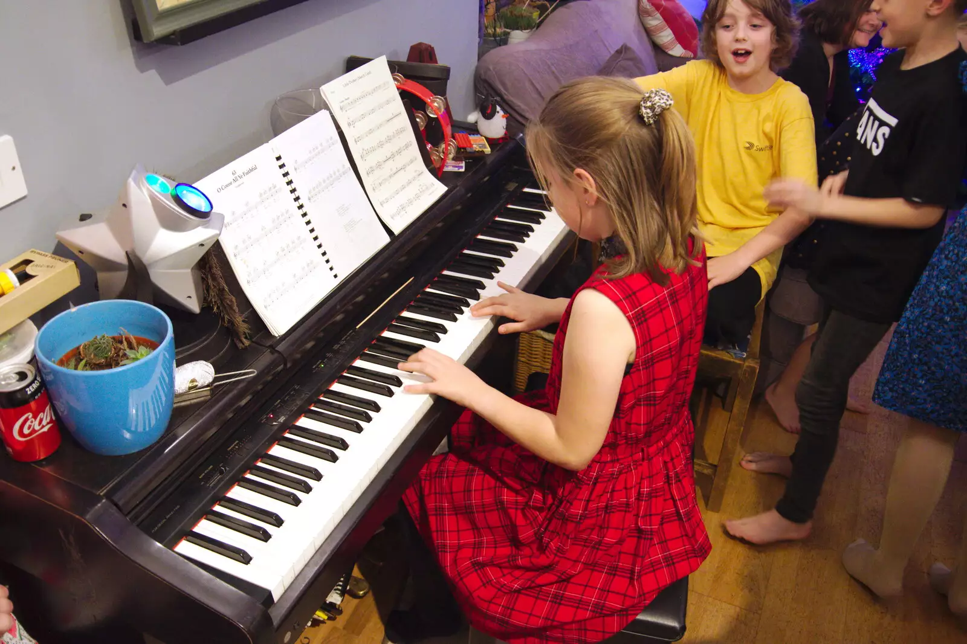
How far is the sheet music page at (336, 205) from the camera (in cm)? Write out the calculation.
Edges: (295, 124), (364, 261)
Actual span ≈ 32.6 cm
Apparent span = √((364 − 295)² + (261 − 124)²) = 153 px
Focal length ≈ 750 px
Distance from the camera = focal length × actual span / apparent span = 750 × 32.6 / 153 = 159.8 cm
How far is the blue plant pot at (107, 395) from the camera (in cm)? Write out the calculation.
Edges: (106, 300), (106, 455)
Actual span ≈ 23.4 cm
Apparent span = 455 − 300 = 155 px
Distance from the camera = focal length × actual span / apparent span = 750 × 23.4 / 155 = 113.2 cm
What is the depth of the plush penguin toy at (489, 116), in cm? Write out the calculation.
Edges: (491, 98), (491, 139)
Actual span ≈ 12.0 cm
Apparent span = 139 − 98 = 41 px
Distance from the camera = focal length × actual span / apparent span = 750 × 12.0 / 41 = 219.5 cm
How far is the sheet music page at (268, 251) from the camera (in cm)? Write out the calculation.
Edges: (226, 165), (305, 315)
Actual span ≈ 32.3 cm
Apparent span = √((305 − 226)² + (315 − 165)²) = 170 px
Distance from the camera = focal length × actual span / apparent span = 750 × 32.3 / 170 = 142.5 cm
